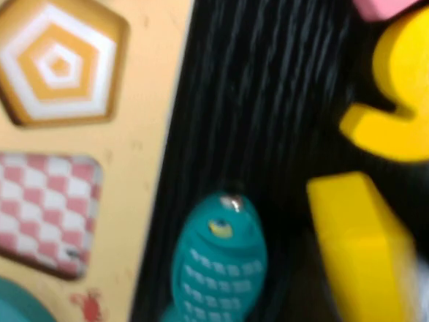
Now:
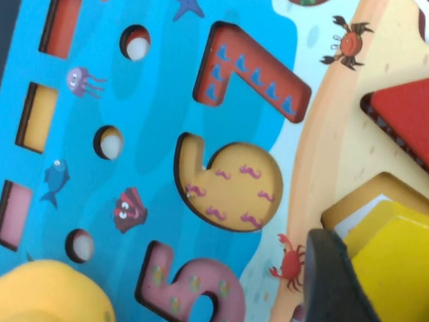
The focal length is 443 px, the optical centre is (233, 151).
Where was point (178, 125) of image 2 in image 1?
out of view
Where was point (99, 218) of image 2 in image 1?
out of view
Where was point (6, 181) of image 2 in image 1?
out of view
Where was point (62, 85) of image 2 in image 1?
out of view
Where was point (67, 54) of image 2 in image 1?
out of view
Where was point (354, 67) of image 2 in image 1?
out of view
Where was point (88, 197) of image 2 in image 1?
out of view
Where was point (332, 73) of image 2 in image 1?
out of view
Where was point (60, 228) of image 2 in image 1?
out of view
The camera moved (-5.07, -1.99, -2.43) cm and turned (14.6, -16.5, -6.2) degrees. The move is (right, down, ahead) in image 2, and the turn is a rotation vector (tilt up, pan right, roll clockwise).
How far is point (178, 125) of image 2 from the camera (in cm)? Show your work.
Same point in image 1: out of view, so can't triangulate
Depth ≈ 13.3 cm
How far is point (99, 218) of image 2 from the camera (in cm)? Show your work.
Same point in image 1: out of view, so can't triangulate
Depth ≈ 14.1 cm
